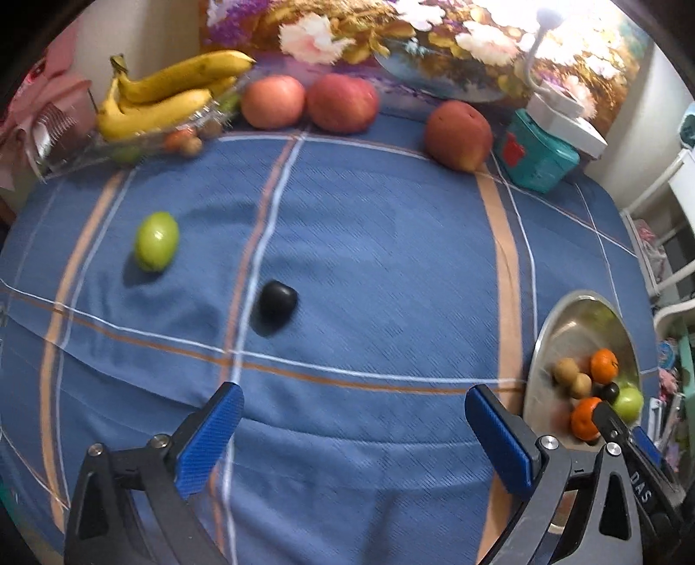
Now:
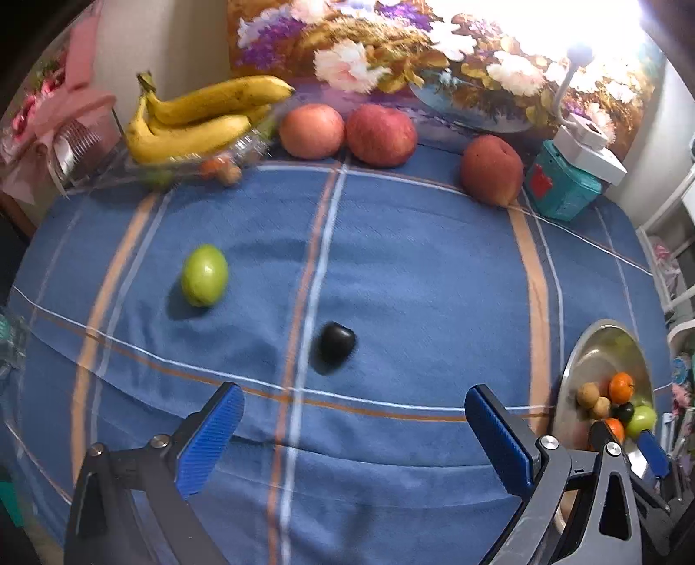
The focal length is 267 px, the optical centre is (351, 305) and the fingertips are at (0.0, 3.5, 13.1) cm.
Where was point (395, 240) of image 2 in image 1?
[349, 202]
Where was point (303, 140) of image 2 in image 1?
[264, 110]
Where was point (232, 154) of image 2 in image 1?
[192, 125]
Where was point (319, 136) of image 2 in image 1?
[278, 105]
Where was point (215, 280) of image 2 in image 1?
[164, 244]
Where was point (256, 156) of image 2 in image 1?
[217, 128]
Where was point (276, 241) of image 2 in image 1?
[226, 205]
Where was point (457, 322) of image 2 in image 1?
[414, 284]
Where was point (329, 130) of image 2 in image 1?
[289, 99]
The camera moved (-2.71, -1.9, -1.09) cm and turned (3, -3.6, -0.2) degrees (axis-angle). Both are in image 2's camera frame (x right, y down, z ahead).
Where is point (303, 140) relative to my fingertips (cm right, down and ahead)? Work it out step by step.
In image 1: (264, 110)
Lens distortion: too large to triangulate
Depth ≈ 23.8 cm
Right of the camera ≈ -5.0 cm
Down from the camera ≈ -17.3 cm
From the fingertips = (right, down, depth) - fingertips = (-5.0, -17.3, 23.8) - (0.0, 3.5, 13.1) = (-5.0, -20.8, 10.7) cm
Between the fingers? no
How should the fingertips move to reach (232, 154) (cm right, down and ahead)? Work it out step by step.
In image 1: (192, 125)
Lens distortion: too large to triangulate
Depth ≈ 20.4 cm
Right of the camera ≈ -11.2 cm
Down from the camera ≈ -14.3 cm
From the fingertips = (right, down, depth) - fingertips = (-11.2, -14.3, 20.4) - (0.0, 3.5, 13.1) = (-11.2, -17.8, 7.3) cm
Between the fingers? no
